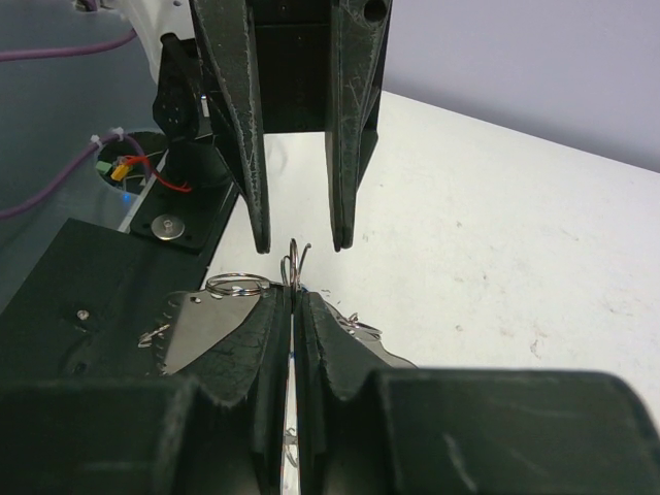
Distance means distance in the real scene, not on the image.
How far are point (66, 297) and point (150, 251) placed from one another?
3.04 inches

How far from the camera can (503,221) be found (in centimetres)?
53.8

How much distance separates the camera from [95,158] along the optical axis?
436 millimetres

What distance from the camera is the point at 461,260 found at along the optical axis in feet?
1.58

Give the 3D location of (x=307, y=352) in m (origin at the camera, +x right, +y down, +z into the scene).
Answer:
(-0.005, 0.023, 0.100)

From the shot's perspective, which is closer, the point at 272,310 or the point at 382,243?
the point at 272,310

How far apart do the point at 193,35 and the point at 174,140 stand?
0.09 meters

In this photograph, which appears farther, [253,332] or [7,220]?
[7,220]

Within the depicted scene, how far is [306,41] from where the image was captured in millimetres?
180

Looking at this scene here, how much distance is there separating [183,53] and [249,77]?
9.00 inches

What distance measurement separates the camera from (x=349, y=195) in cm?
15.2

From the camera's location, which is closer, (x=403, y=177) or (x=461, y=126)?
(x=403, y=177)

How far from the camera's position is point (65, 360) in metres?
0.32

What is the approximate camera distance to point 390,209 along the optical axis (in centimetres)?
50.2

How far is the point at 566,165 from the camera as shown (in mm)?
643

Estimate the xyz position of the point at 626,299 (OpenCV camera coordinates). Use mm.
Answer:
(325, 57, 509)

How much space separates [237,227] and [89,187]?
14.7 cm

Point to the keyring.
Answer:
[195,326]
